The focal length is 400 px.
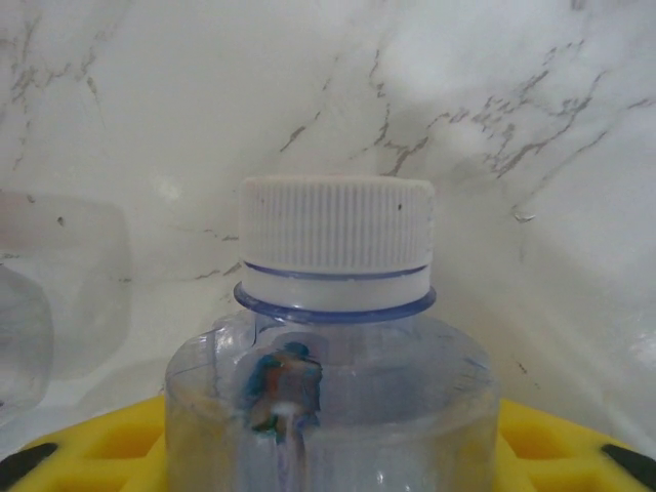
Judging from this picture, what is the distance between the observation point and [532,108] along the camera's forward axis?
0.279ft

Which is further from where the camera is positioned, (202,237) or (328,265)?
(202,237)

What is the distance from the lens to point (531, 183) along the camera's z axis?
0.087 meters

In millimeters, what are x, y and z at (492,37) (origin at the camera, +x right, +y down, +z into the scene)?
(35, -45, 86)

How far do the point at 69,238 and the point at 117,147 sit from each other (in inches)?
1.42

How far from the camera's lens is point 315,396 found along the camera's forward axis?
6.7 cm

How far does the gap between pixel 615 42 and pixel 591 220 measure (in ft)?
0.116

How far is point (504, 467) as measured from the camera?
0.192 feet

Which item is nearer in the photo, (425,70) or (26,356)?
(425,70)

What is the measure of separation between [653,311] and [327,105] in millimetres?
84

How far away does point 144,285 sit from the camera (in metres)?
0.123

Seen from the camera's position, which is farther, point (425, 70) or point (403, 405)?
point (425, 70)

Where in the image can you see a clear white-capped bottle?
(338, 390)

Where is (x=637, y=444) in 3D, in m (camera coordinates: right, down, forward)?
(0.067, 0.042, 0.087)

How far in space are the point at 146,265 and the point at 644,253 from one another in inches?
4.98

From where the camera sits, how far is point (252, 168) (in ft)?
0.350

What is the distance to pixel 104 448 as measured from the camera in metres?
0.067

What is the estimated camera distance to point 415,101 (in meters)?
0.092
